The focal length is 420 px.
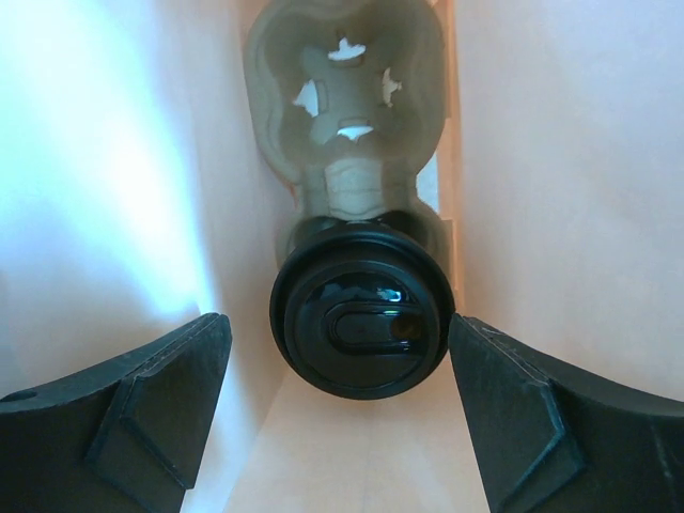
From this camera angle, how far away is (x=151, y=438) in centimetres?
9.1

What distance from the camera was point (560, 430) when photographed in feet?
0.251

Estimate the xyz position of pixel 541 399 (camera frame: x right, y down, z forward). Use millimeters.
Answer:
(40, 29, 84)

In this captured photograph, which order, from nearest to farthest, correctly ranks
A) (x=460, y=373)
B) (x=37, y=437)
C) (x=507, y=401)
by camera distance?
(x=37, y=437), (x=507, y=401), (x=460, y=373)

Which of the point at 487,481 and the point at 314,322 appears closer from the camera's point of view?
the point at 487,481

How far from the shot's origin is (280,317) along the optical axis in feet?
0.554

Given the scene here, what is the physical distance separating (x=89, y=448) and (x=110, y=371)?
0.023 m

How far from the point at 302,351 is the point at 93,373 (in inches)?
3.48

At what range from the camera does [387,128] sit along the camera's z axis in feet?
0.631

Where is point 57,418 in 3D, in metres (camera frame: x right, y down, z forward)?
(-0.042, 0.024, 0.062)

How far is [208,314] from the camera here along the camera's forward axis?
5.51 inches

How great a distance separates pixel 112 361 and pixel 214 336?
4.1 cm

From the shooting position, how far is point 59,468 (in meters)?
0.062

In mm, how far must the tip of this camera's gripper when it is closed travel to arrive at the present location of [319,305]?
13

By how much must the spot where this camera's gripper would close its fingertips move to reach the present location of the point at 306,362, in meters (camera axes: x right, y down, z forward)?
(-0.011, 0.024, 0.019)

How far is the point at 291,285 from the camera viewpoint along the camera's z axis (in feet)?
0.542

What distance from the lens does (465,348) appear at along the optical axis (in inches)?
5.24

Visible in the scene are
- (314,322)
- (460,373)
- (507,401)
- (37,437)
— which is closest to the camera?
(37,437)

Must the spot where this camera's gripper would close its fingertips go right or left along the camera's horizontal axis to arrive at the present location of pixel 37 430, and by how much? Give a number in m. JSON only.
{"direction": "left", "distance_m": 0.039}

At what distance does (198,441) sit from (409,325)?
0.271 ft

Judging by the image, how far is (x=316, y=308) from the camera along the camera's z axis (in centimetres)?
16.2

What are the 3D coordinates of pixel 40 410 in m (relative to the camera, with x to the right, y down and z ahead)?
(-0.043, 0.022, 0.060)

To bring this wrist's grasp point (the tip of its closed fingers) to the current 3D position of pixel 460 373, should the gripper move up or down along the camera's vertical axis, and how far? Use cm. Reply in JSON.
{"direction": "down", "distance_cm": 2.1}

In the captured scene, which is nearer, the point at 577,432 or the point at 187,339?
the point at 577,432

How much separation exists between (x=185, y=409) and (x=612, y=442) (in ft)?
0.315

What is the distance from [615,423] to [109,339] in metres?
0.127

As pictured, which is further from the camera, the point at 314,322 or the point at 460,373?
the point at 314,322
